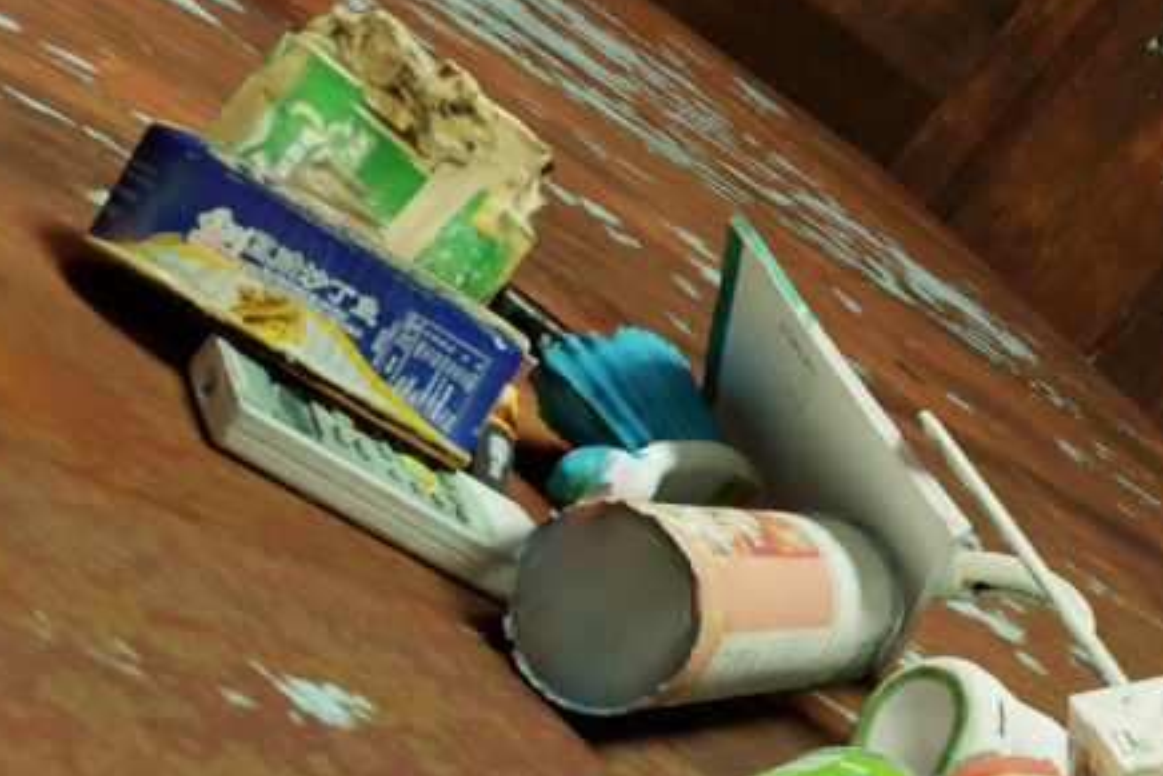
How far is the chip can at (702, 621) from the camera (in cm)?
86.0
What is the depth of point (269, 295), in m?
0.794
